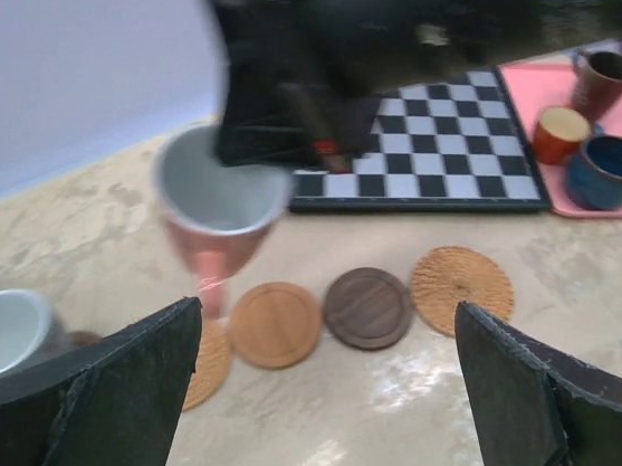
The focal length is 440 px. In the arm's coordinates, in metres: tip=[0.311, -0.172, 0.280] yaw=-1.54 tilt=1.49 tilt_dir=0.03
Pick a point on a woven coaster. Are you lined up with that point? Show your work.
Woven coaster: at (451, 274)
Where the gripper would land, going straight down: (330, 459)
Gap right in the picture ~ 0.125 m
Gap up in the picture ~ 0.176 m
Picture right, in the arm's axes = (cos(yaw), sin(yaw)) = (cos(-1.54), sin(-1.54)) = (0.031, -1.000)
Picture up, in the arm's axes = (-sin(yaw), cos(yaw)) = (1.000, 0.031)
Move = gap right * picture right + gap up * picture up = 0.125 * (0.031, -1.000) + 0.176 * (1.000, 0.031) = (0.180, -0.120) m
Goal = tip + move = (0.311, -0.172) + (0.180, -0.120) = (0.491, -0.292) m
Distance to move = sqrt(0.180**2 + (-0.120)**2) = 0.216 m
Lined up (within 0.02 m)? 0.216 >= 0.02, so no
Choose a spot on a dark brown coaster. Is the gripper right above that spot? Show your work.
Dark brown coaster: at (367, 302)
Where the gripper would land, going straight down: (330, 459)
Gap right in the picture ~ 0.035 m
Gap up in the picture ~ 0.142 m
Picture right, in the arm's axes = (cos(yaw), sin(yaw)) = (cos(-1.54), sin(-1.54)) = (0.031, -1.000)
Picture up, in the arm's axes = (-sin(yaw), cos(yaw)) = (1.000, 0.031)
Move = gap right * picture right + gap up * picture up = 0.035 * (0.031, -1.000) + 0.142 * (1.000, 0.031) = (0.143, -0.031) m
Goal = tip + move = (0.311, -0.172) + (0.143, -0.031) = (0.454, -0.203) m
Distance to move = sqrt(0.143**2 + (-0.031)**2) = 0.146 m
Lined up (within 0.02 m)? 0.146 >= 0.02, so no
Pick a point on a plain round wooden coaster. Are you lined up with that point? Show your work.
Plain round wooden coaster: at (275, 321)
Where the gripper would land, going straight down: (330, 459)
Gap right in the picture ~ -0.054 m
Gap up in the picture ~ 0.120 m
Picture right, in the arm's axes = (cos(yaw), sin(yaw)) = (cos(-1.54), sin(-1.54)) = (0.031, -1.000)
Picture up, in the arm's axes = (-sin(yaw), cos(yaw)) = (1.000, 0.031)
Move = gap right * picture right + gap up * picture up = -0.054 * (0.031, -1.000) + 0.120 * (1.000, 0.031) = (0.118, 0.058) m
Goal = tip + move = (0.311, -0.172) + (0.118, 0.058) = (0.429, -0.114) m
Distance to move = sqrt(0.118**2 + 0.058**2) = 0.131 m
Lined up (within 0.02 m)? 0.131 >= 0.02, so no
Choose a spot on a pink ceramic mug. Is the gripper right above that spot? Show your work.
Pink ceramic mug: at (221, 211)
Where the gripper would land, going straight down: (330, 459)
Gap right in the picture ~ -0.065 m
Gap up in the picture ~ 0.100 m
Picture right, in the arm's axes = (cos(yaw), sin(yaw)) = (cos(-1.54), sin(-1.54)) = (0.031, -1.000)
Picture up, in the arm's axes = (-sin(yaw), cos(yaw)) = (1.000, 0.031)
Move = gap right * picture right + gap up * picture up = -0.065 * (0.031, -1.000) + 0.100 * (1.000, 0.031) = (0.098, 0.068) m
Goal = tip + move = (0.311, -0.172) + (0.098, 0.068) = (0.409, -0.104) m
Distance to move = sqrt(0.098**2 + 0.068**2) = 0.119 m
Lined up (within 0.02 m)? 0.119 >= 0.02, so no
